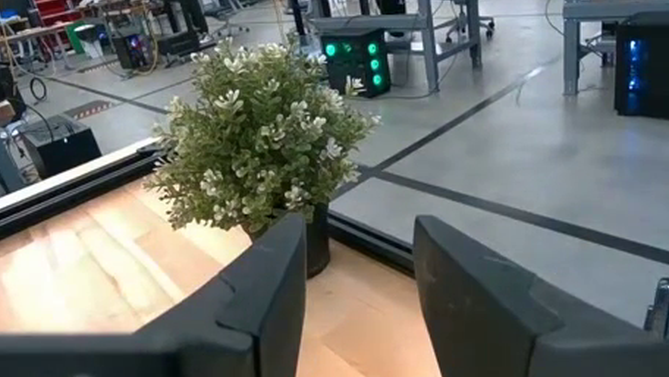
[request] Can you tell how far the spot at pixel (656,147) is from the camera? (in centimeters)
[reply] about 219.8 cm
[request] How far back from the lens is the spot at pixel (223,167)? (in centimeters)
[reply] about 36.6 cm
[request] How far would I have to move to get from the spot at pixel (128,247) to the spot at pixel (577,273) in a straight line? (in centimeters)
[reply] about 146.9 cm
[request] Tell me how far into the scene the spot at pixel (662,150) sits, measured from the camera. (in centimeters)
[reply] about 216.4 cm
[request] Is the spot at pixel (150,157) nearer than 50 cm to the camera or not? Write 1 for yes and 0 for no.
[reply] 0
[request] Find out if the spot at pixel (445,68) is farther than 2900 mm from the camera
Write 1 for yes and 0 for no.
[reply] 1
